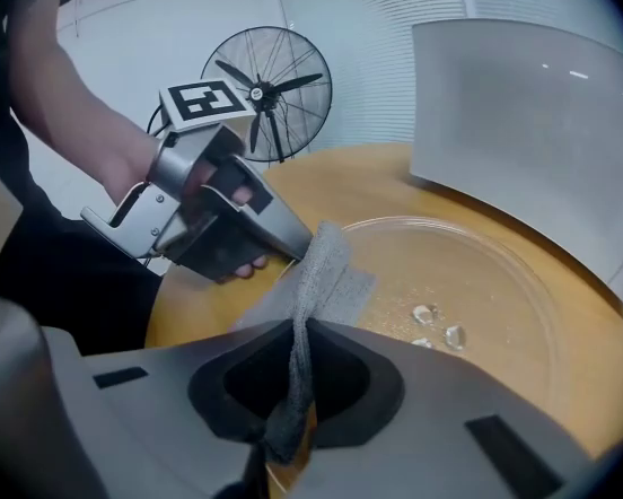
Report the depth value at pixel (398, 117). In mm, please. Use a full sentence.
Looking through the camera, pixel (398, 117) is about 661 mm away.
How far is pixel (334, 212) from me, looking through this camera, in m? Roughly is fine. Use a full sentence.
The camera sees pixel (334, 212) at a depth of 0.24 m.
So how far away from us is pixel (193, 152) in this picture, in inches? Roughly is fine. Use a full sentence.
The depth of pixel (193, 152) is 3 in.
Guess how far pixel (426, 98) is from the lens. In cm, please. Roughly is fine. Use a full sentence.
Pixel (426, 98) lies at roughly 17 cm from the camera.
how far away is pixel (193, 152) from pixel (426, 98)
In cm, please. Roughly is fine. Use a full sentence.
Taking depth into account, pixel (426, 98) and pixel (193, 152) are 30 cm apart.
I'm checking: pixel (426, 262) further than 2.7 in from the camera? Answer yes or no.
Yes
